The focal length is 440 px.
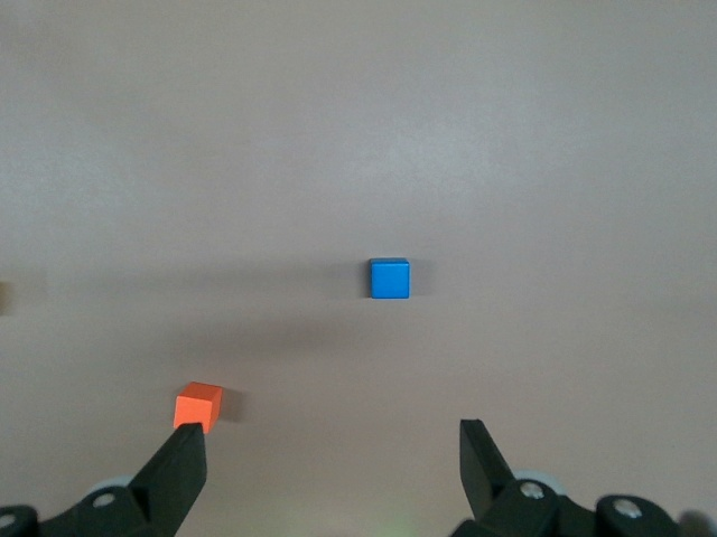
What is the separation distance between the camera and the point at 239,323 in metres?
0.63

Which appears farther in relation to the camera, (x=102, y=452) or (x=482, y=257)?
(x=102, y=452)

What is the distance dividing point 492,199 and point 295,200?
0.897 feet

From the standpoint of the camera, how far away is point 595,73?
57.5 cm

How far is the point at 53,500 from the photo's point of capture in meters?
0.67

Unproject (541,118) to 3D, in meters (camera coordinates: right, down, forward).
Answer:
(0.245, -0.207, 0.585)

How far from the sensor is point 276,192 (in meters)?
0.60

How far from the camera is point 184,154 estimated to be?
0.59 meters

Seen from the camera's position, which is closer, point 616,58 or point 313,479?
point 616,58

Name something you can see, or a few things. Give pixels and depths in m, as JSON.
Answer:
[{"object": "deep blue matte cube", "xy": [390, 279], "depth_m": 0.571}, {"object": "orange-red matte cube", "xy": [198, 404], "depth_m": 0.597}]

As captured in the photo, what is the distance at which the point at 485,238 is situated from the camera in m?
0.61

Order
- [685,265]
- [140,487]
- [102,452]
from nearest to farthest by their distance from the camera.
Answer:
[140,487] < [685,265] < [102,452]

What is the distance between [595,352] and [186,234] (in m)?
0.62

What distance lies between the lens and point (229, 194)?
0.60m

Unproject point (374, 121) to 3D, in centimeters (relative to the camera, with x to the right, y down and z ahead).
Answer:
(1.8, -20.1, 58.5)

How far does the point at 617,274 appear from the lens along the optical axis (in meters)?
0.62

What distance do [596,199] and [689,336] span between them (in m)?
0.25

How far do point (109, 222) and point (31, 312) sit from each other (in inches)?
7.10
